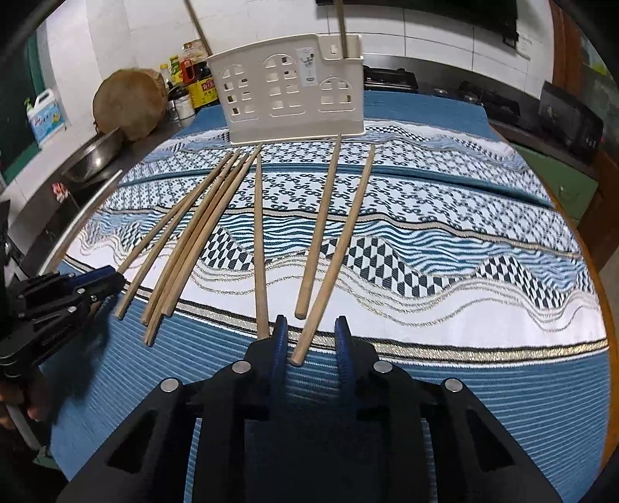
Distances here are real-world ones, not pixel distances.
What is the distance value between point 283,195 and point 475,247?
0.558 feet

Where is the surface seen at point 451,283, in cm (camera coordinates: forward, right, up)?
(13.5, 9.3, -1.3)

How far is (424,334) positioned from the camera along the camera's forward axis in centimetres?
12.0

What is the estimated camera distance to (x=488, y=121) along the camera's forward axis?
0.310 m

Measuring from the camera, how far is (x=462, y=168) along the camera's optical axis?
0.210 m

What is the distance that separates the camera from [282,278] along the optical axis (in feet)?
0.510

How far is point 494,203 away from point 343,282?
179mm

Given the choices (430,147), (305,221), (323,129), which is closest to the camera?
(305,221)

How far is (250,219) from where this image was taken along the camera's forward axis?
0.635ft

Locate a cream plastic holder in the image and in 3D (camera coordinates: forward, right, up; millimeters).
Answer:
(293, 89), at (231, -18, 209)

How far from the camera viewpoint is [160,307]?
14.7 centimetres

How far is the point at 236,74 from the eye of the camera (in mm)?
217

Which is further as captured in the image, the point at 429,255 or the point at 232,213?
the point at 232,213

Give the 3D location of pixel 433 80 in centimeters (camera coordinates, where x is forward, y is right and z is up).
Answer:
(70.7, 54.8, 80.5)

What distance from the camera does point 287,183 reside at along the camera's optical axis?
0.222 metres

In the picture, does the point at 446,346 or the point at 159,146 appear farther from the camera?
the point at 159,146

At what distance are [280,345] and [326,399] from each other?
0.041 m

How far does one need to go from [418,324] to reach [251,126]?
1.003 ft
